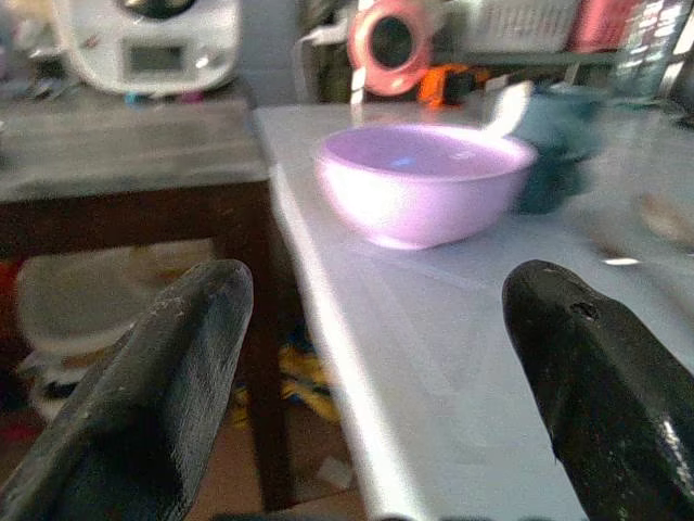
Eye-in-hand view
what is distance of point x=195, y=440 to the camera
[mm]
About 71 millimeters from the camera.
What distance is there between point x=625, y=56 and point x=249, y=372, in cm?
84.7 centimeters or so.
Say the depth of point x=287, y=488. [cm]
I'd estimate 83.0 centimeters.
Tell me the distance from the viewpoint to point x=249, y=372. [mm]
654 millimeters.
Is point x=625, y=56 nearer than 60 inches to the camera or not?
Yes
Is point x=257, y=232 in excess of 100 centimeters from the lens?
No
